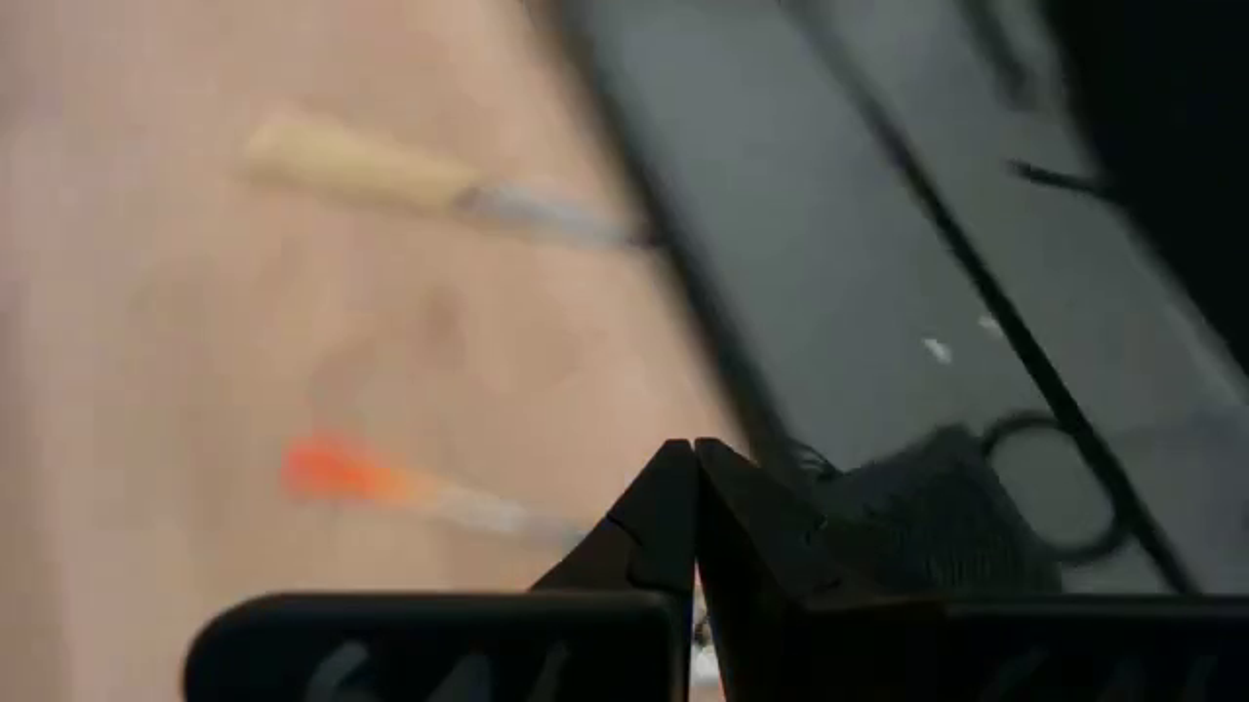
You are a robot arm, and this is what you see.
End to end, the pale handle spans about 11.7cm.
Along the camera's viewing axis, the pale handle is 34.7cm out.
